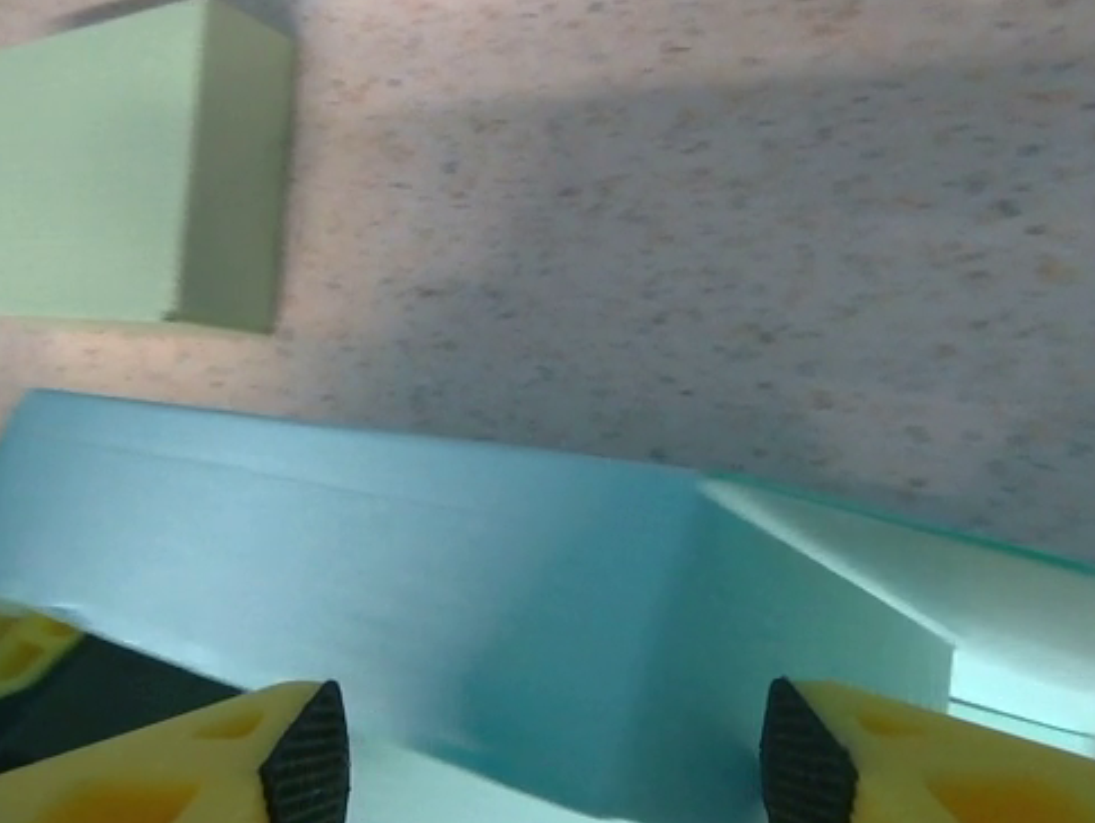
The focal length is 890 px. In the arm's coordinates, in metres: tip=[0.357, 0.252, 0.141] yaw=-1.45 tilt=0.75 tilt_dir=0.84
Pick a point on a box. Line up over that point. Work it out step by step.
Box: at (494, 594)
Going straight down, the gripper lands at: (560, 722)
Error right in the image ≈ -0.013 m
Error up in the image ≈ 0.012 m
Image right, in the arm's axes = (cos(yaw), sin(yaw)) = (cos(-1.45), sin(-1.45)) = (0.121, -0.993)
Image up, in the arm's axes = (-sin(yaw), cos(yaw)) = (0.993, 0.121)
Move = error right × image right + error up × image up = -0.013 × (0.121, -0.993) + 0.012 × (0.993, 0.121) = (0.010, 0.014) m
Goal = tip + move = (0.357, 0.252) + (0.010, 0.014) = (0.367, 0.266) m
Distance to move = √(0.010² + 0.014²) = 0.017 m
Lined up already (within 0.02 m)? 0.017 < 0.02, so yes
